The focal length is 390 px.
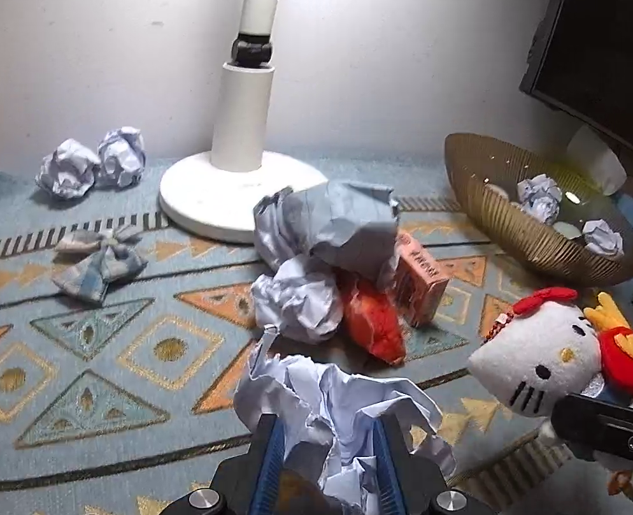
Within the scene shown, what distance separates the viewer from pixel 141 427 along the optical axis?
0.537ft

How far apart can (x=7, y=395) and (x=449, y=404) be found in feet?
0.840

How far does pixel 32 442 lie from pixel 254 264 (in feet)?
0.617

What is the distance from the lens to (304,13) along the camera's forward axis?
356 mm

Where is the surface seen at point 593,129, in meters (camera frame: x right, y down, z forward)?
(0.465, -0.243, 0.524)

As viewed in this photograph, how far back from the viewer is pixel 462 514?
0.063 m

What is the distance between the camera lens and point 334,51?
0.393 meters

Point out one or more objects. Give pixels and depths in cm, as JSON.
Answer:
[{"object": "checked fabric bow", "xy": [101, 263], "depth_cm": 22.9}, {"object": "crumpled white paper ball", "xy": [337, 410], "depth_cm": 12.5}, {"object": "pink box", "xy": [419, 276], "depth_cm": 24.0}, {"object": "gold ribbed bowl", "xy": [509, 218], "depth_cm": 30.6}]

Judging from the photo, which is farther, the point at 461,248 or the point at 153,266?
the point at 461,248

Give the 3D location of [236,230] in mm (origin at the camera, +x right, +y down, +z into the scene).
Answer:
(-59, -21, 286)

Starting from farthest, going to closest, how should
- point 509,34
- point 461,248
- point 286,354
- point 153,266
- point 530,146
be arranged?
point 530,146 → point 509,34 → point 461,248 → point 153,266 → point 286,354

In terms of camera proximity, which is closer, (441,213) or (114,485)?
(114,485)

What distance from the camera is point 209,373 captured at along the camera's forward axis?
0.198 meters

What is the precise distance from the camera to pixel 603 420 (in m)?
0.105

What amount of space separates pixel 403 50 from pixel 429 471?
0.460 metres

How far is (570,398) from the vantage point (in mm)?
121

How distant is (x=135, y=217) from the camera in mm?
304

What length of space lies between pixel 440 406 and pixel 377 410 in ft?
0.354
